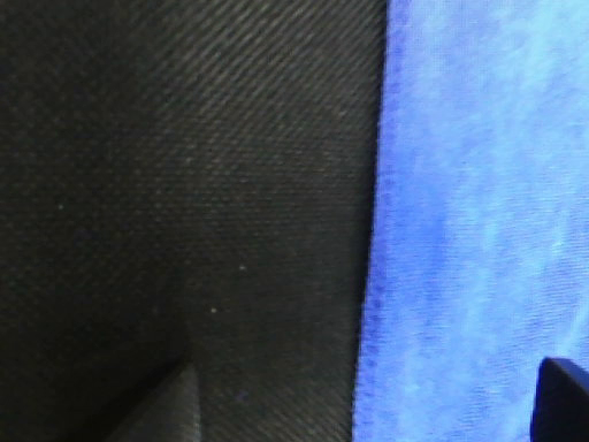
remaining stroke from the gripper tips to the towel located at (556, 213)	7.8 cm
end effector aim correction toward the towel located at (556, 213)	Right by 6.4 cm; up by 1.7 cm
